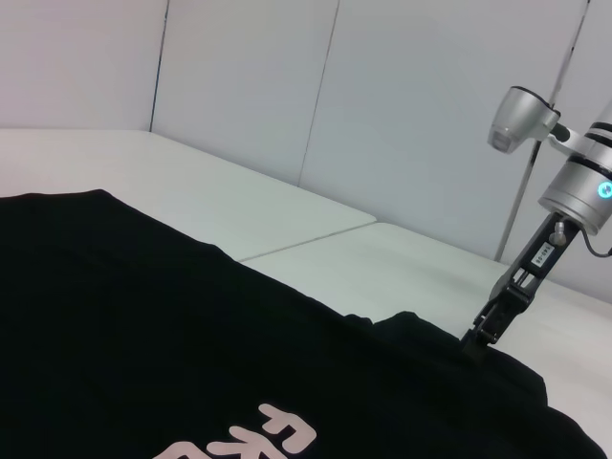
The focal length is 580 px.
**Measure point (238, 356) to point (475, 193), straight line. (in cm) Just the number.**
59

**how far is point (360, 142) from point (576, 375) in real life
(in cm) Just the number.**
55

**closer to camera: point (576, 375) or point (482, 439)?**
point (482, 439)

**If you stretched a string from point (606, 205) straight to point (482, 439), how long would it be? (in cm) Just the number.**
23

